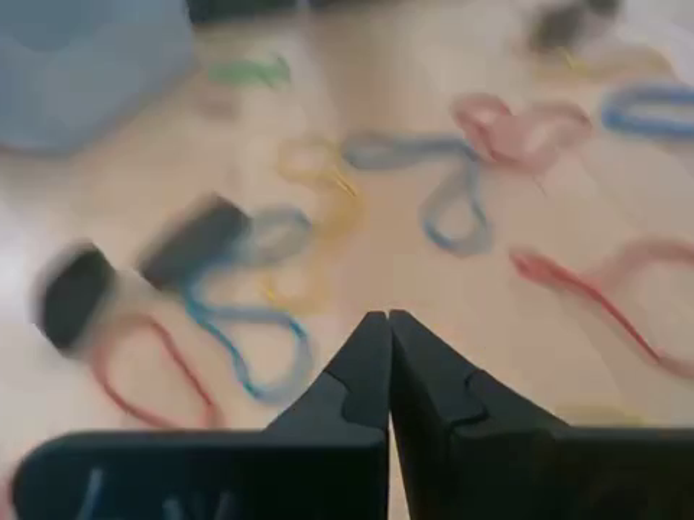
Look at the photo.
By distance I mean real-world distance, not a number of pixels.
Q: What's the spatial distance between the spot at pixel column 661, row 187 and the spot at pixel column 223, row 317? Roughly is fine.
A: 22 cm.
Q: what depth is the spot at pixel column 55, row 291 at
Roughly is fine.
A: 21 cm.
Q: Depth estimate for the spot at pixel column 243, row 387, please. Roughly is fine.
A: 19 cm.
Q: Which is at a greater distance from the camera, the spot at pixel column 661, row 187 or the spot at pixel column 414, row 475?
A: The spot at pixel column 661, row 187.
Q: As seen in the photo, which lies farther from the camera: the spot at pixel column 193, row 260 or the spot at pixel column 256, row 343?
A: The spot at pixel column 193, row 260.
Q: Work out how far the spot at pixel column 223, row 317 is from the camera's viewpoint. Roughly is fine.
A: 21 cm.
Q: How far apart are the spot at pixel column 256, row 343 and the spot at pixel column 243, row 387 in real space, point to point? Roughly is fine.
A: 2 cm.
